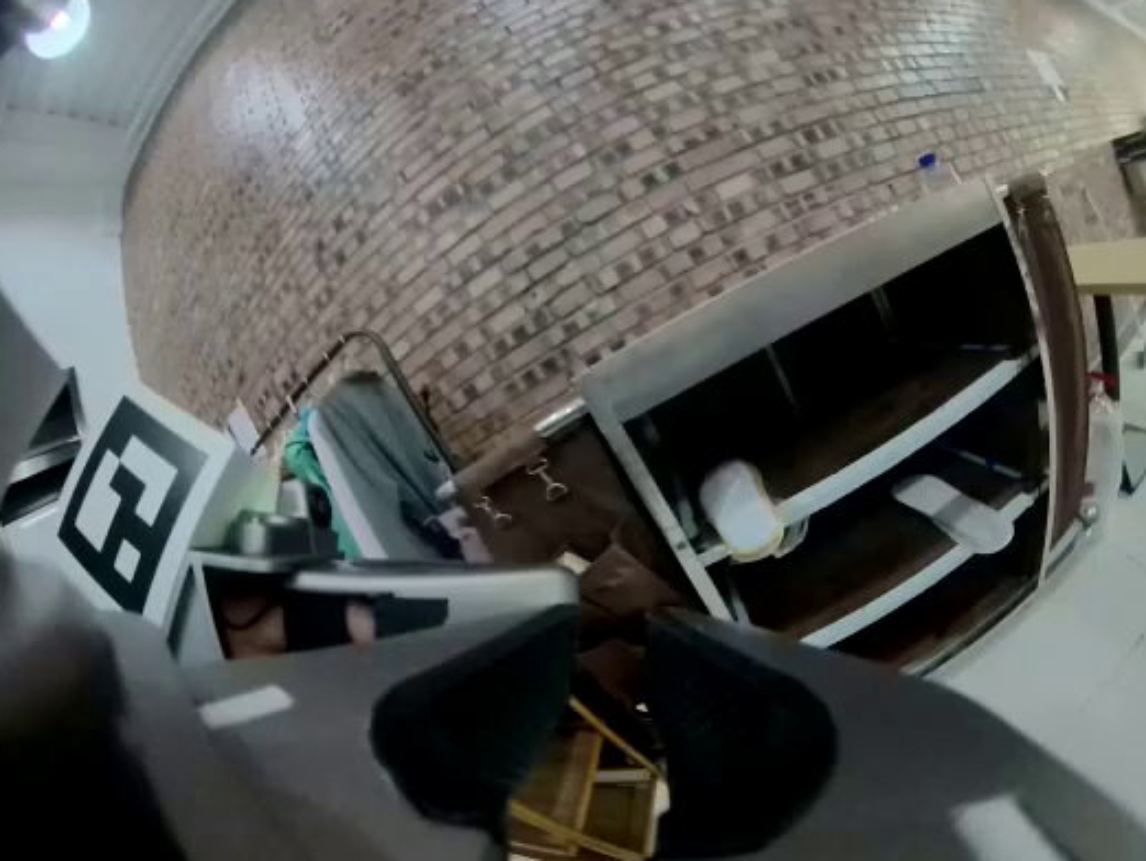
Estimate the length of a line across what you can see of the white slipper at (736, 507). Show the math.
True size ≈ 18.1 cm
Opposite edges: (706, 477), (783, 554)
Size in pixels = √((783 - 706)² + (554 - 477)²) = 109 px
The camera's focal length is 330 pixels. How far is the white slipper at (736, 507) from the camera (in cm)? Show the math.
Depth = focal length × true size / size in pixels = 330 × 18.1 / 109 = 54.8 cm
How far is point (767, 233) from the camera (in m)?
0.824
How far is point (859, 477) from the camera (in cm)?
46.9
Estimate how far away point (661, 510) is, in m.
0.459
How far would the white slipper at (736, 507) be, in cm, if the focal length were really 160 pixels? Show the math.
Depth = focal length × true size / size in pixels = 160 × 18.1 / 109 = 26.6 cm
